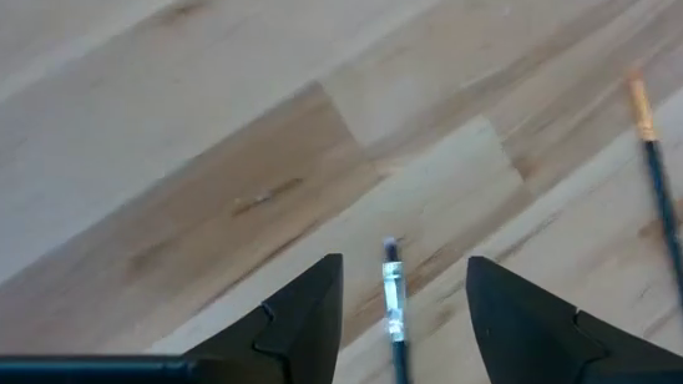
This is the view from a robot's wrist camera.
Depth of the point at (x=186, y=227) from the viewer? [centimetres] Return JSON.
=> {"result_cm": 13.8}
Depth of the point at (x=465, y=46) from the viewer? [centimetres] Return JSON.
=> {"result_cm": 15.4}
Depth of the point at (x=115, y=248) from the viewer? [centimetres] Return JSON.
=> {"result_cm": 13.4}
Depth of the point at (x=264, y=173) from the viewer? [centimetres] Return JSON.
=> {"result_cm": 14.2}
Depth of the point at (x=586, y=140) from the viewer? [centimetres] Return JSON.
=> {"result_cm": 16.8}
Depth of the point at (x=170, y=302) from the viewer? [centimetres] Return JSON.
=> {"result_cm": 13.9}
